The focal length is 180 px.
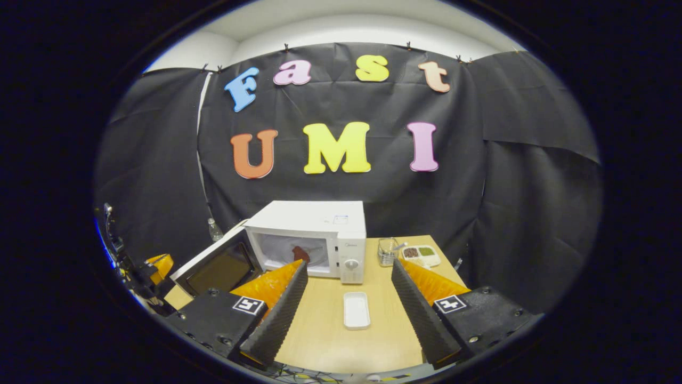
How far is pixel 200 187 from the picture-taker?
2.868 feet

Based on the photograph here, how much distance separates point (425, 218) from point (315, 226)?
728 millimetres

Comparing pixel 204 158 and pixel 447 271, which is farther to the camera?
pixel 204 158

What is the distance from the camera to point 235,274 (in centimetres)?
40.7

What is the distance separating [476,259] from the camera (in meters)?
0.882

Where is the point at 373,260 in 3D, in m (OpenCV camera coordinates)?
(0.131, 0.322, 0.700)

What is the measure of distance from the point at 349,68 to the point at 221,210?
1.318 meters

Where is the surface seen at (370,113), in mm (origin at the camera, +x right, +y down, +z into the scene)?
(143, -512, 819)

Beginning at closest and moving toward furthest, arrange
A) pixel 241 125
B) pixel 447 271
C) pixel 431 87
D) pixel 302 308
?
pixel 302 308, pixel 447 271, pixel 431 87, pixel 241 125

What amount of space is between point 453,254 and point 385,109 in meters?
1.221

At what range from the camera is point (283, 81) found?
2.443 feet

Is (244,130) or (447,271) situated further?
(244,130)

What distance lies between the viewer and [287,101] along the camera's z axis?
79.7cm

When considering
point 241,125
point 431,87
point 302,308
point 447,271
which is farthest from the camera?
point 241,125

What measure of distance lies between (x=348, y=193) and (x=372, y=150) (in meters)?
0.300

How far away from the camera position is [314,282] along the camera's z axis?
57.3 cm

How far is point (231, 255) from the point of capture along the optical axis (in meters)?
0.410

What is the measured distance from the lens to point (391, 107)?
791 millimetres

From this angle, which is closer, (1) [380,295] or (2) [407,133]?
(1) [380,295]

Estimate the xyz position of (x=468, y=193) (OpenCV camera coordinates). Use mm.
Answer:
(775, -19, 857)

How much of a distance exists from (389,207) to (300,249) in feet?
1.826

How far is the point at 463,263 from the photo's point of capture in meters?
1.054

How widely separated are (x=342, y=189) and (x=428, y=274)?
2.793ft
